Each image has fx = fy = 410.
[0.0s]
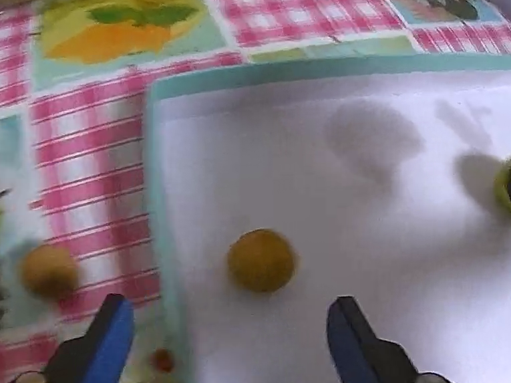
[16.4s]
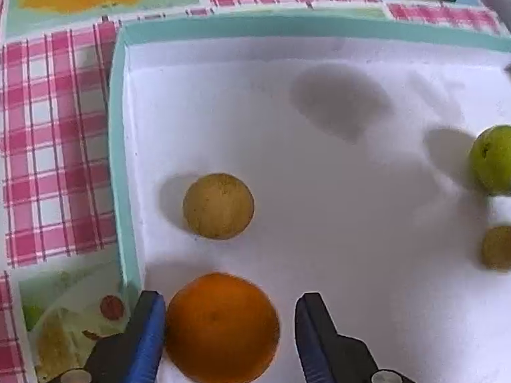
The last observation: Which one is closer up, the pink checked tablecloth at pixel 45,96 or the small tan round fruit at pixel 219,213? That would be the small tan round fruit.
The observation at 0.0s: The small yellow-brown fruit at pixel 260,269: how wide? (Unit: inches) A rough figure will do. Close to 1 in.
